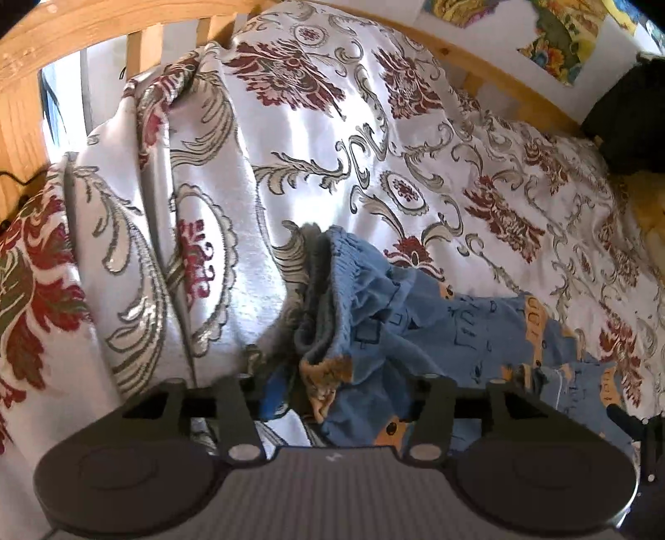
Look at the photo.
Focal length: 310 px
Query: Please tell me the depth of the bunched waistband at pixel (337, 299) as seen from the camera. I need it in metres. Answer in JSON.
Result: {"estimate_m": 0.17}
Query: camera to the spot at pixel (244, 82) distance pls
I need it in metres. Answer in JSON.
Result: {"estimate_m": 0.23}
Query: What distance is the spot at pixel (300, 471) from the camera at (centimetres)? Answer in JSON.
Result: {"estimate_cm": 5}
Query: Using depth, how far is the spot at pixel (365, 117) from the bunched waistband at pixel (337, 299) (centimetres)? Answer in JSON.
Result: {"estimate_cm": 30}
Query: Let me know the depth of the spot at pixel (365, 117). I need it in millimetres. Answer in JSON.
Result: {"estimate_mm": 357}
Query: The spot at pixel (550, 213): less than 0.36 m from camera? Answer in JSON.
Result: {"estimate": false}
